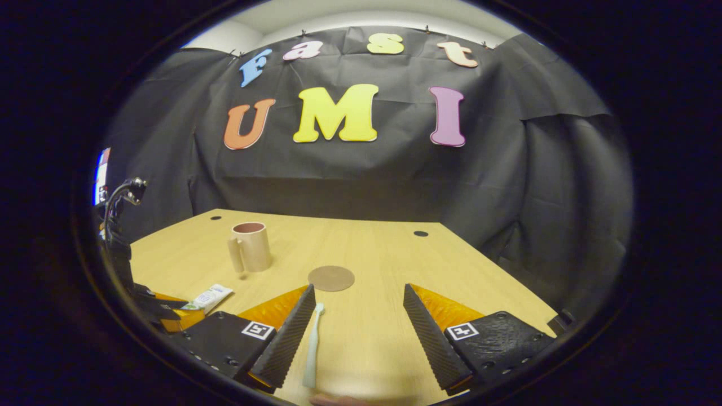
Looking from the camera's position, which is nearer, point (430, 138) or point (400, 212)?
point (430, 138)

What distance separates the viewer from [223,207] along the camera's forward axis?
77.5 cm

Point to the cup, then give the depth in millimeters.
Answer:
(250, 246), 309 millimeters

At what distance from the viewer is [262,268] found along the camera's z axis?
0.333 meters

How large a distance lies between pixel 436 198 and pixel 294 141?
26.57 inches

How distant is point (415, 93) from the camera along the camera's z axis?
2.039ft

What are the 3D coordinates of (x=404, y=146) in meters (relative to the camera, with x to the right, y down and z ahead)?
(0.162, -0.271, 0.663)

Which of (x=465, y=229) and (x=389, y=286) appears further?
(x=465, y=229)

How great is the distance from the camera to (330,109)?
682mm

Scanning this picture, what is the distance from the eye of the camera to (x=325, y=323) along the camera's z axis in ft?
0.713

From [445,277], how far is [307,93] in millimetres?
983

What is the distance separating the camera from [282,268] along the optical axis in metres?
0.360

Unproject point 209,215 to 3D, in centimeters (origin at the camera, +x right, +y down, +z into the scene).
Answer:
(-77.6, 4.4, 66.1)

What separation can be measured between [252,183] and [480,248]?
111.4cm

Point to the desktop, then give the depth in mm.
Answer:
[372, 332], 203 mm

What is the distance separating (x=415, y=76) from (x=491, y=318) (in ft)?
3.165

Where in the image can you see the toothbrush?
(312, 345)

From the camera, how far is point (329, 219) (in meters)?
0.745

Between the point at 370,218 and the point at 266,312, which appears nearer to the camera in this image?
the point at 266,312

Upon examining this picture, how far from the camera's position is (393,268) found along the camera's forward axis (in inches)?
15.41
